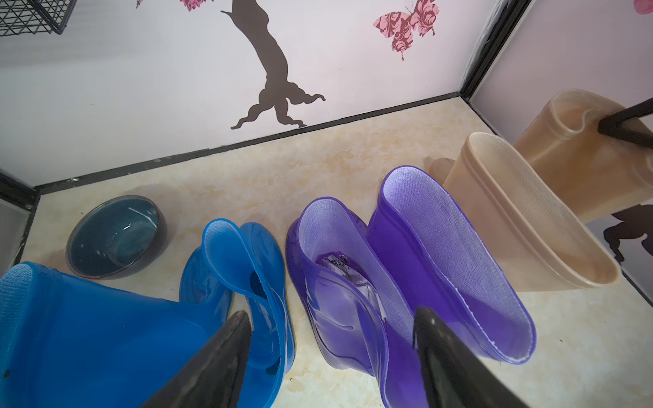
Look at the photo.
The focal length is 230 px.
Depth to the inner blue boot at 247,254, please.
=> 184 mm
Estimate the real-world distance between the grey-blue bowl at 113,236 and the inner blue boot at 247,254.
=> 416 mm
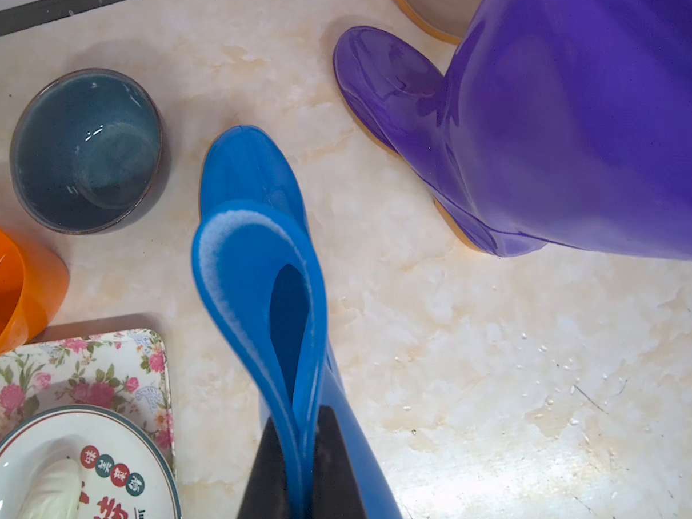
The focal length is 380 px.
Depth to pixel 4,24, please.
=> 371 mm
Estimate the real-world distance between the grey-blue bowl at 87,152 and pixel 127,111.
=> 60 mm
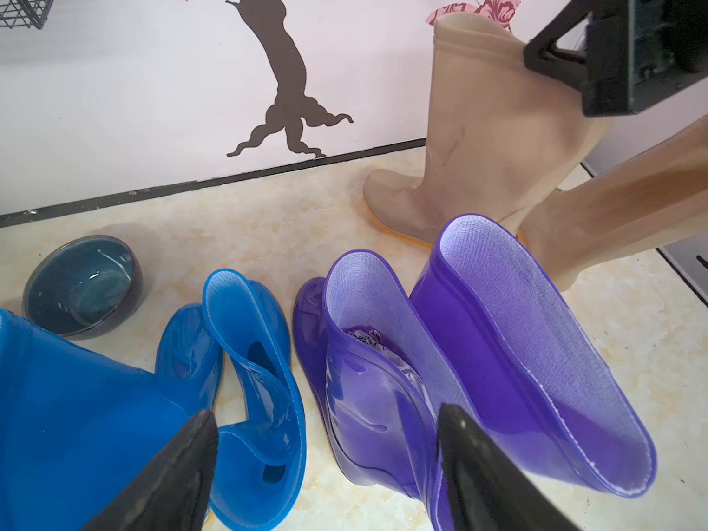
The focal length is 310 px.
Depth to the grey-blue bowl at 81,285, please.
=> 424 mm
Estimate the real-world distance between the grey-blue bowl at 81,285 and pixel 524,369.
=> 554 mm
